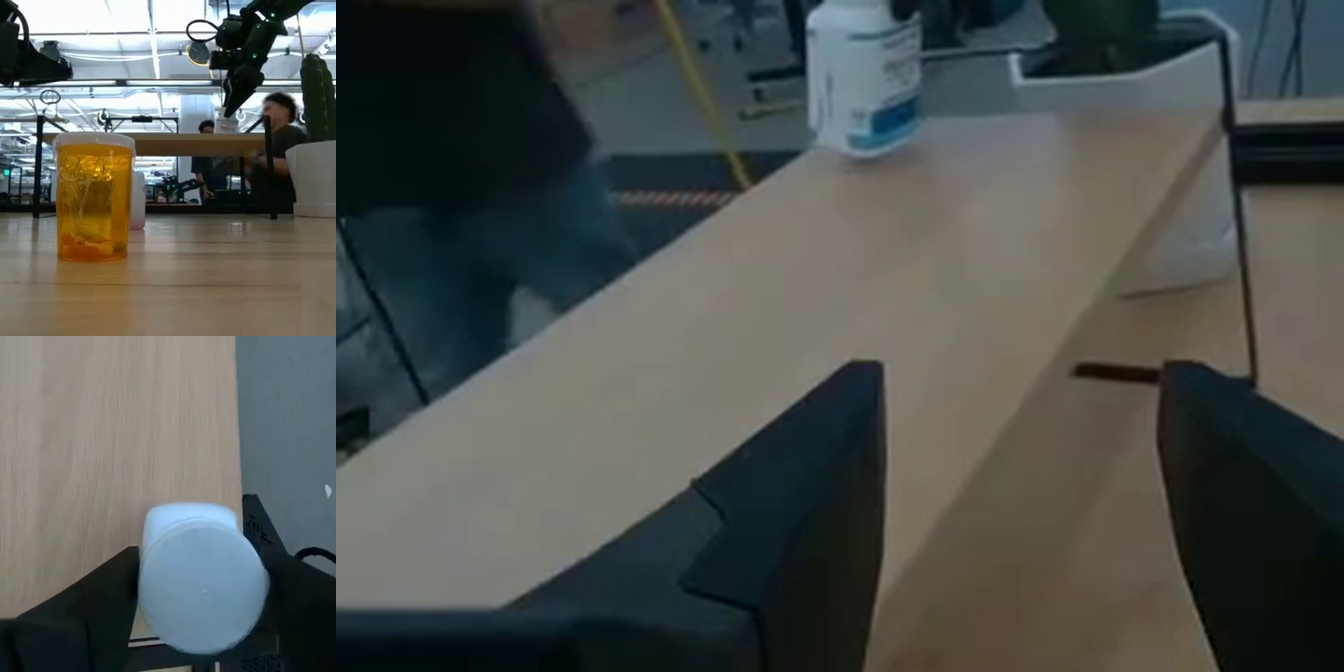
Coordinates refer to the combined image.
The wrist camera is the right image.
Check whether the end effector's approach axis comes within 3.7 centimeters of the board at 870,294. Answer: No
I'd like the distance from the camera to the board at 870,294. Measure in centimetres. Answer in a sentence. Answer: The camera is separated from the board at 870,294 by 33.3 centimeters.
